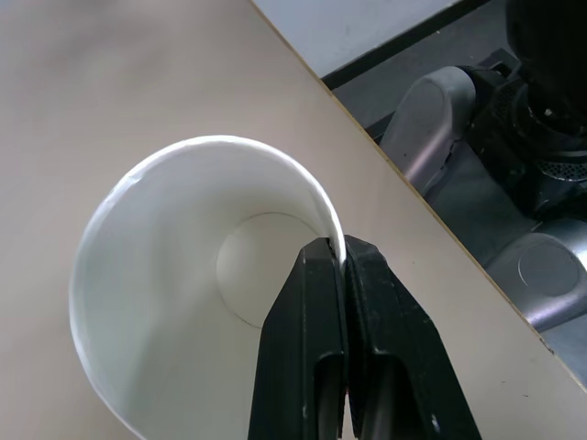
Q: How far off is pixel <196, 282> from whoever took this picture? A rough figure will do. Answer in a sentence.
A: I'd estimate 14 centimetres.
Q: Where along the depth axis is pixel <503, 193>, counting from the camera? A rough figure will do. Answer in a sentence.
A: It's 43 centimetres away.
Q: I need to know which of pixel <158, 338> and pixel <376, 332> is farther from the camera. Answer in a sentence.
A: Pixel <158, 338> is further.
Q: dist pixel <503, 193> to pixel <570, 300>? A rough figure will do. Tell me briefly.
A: Approximately 13 centimetres.
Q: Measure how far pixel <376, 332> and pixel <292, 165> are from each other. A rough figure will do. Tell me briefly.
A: ~4 centimetres
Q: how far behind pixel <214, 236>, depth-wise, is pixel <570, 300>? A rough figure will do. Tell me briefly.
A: Around 22 centimetres, I think.
